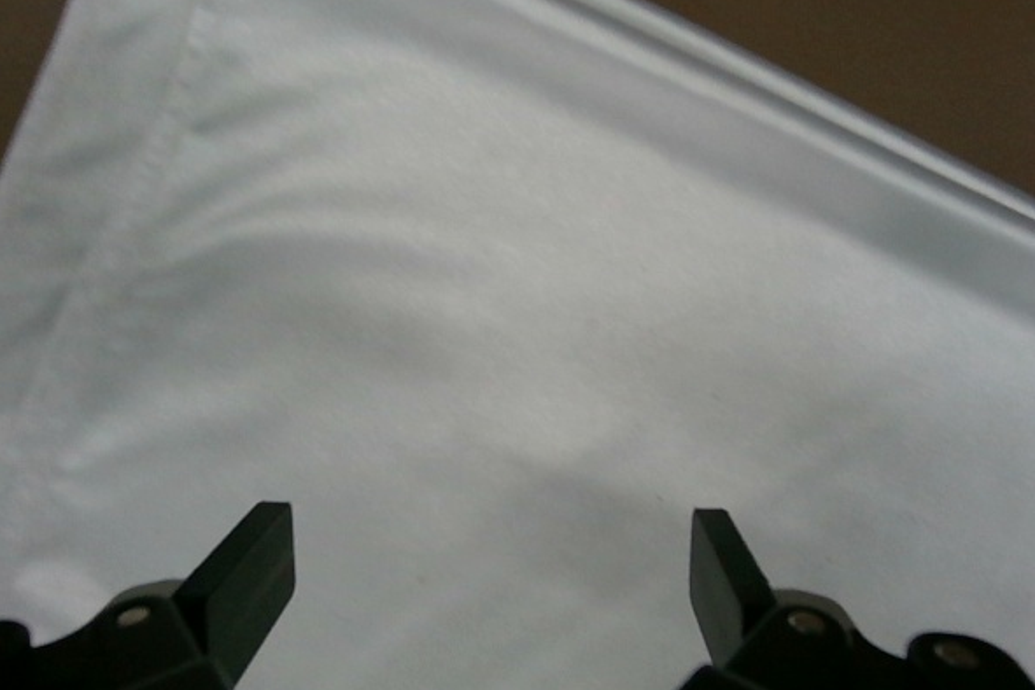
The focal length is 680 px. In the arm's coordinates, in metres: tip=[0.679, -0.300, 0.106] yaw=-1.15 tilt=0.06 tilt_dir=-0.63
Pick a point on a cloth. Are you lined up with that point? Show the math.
Cloth: pixel (387, 230)
Spot straight below the gripper: (497, 423)
Offset right in the picture ≈ -0.041 m
Offset up in the picture ≈ 0.077 m
Picture right, in the arm's axes = (cos(yaw), sin(yaw)) = (cos(-1.15), sin(-1.15)) = (0.408, -0.913)
Picture up, in the arm's axes = (-sin(yaw), cos(yaw)) = (0.913, 0.408)
Move = offset right × picture right + offset up × picture up = -0.041 × (0.408, -0.913) + 0.077 × (0.913, 0.408) = (0.054, 0.069) m
Target = tip + move = (0.679, -0.300) + (0.054, 0.069) = (0.733, -0.231) m
Length of the move = √(0.054² + 0.069²) = 0.088 m
Lined up (within 0.02 m)? 0.088 ≥ 0.02, so no
